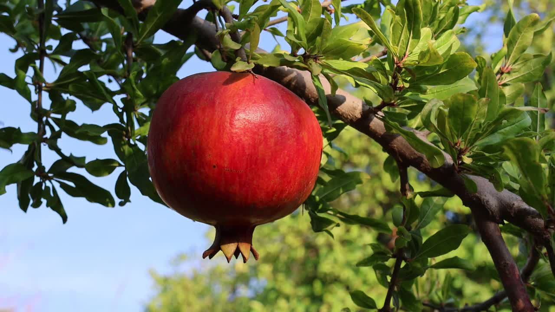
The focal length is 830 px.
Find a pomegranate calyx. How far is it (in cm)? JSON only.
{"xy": [232, 243], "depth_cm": 45.4}
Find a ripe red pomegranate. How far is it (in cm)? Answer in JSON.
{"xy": [232, 155], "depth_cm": 41.0}
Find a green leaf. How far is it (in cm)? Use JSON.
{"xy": [529, 169], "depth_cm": 44.0}
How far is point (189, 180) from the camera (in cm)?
41.7
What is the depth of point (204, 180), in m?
0.41
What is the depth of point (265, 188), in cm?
41.8
